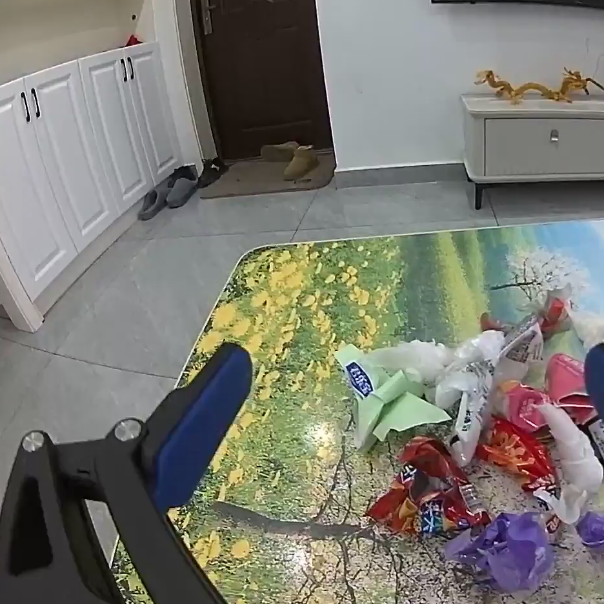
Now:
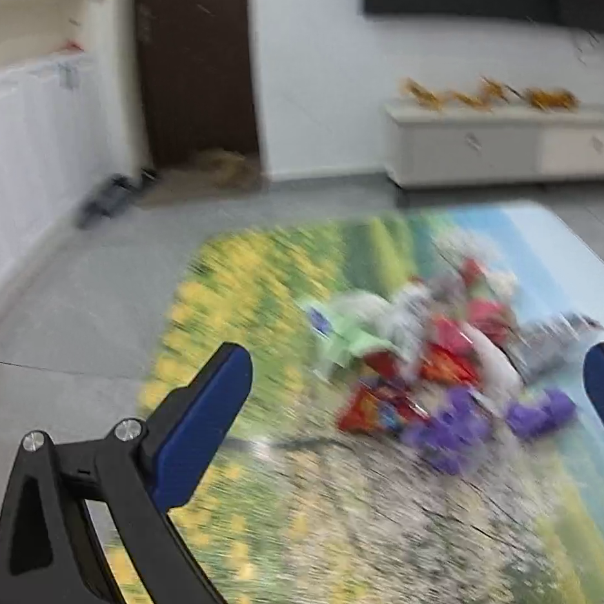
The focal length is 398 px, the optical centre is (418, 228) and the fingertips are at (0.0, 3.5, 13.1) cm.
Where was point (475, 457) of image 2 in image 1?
[531, 573]
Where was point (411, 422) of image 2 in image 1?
[458, 526]
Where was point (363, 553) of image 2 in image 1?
out of view
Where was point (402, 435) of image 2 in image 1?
[444, 545]
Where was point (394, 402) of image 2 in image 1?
[440, 501]
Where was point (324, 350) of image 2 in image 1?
[361, 414]
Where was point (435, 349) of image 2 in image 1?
[501, 425]
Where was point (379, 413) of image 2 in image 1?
[419, 518]
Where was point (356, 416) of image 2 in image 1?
[391, 514]
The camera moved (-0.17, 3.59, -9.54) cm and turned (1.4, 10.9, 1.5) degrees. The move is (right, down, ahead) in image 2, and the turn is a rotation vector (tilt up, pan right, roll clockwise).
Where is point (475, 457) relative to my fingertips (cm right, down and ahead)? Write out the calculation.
Match in image 1: (531, 573)
Lens distortion: too large to triangulate
Depth ≈ 27.7 cm
Right of the camera ≈ 4.5 cm
Down from the camera ≈ 18.2 cm
Offset = (right, down, depth) − fingertips = (4.5, 18.2, 27.7) − (0.0, 3.5, 13.1) = (4.5, 14.7, 14.6) cm
Between the fingers? no
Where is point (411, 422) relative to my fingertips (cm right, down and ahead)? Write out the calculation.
Match in image 1: (458, 526)
Lens distortion: too large to triangulate
Depth ≈ 28.8 cm
Right of the camera ≈ -0.6 cm
Down from the camera ≈ 15.3 cm
Offset = (right, down, depth) − fingertips = (-0.6, 15.3, 28.8) − (0.0, 3.5, 13.1) = (-0.6, 11.8, 15.7) cm
Between the fingers? no
